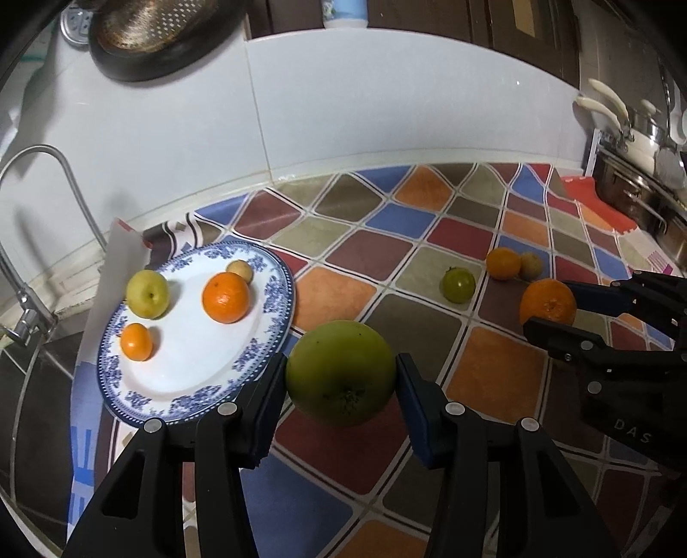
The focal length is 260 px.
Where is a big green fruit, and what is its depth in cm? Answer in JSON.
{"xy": [342, 367], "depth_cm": 9.7}
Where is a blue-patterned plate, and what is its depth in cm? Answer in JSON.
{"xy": [201, 361], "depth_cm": 18.1}
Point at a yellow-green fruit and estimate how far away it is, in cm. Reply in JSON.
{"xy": [530, 264], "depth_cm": 19.6}
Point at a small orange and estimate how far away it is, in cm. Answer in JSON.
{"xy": [225, 293], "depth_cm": 19.1}
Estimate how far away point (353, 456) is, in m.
0.13
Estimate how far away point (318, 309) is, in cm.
21.1
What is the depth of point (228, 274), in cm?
19.9
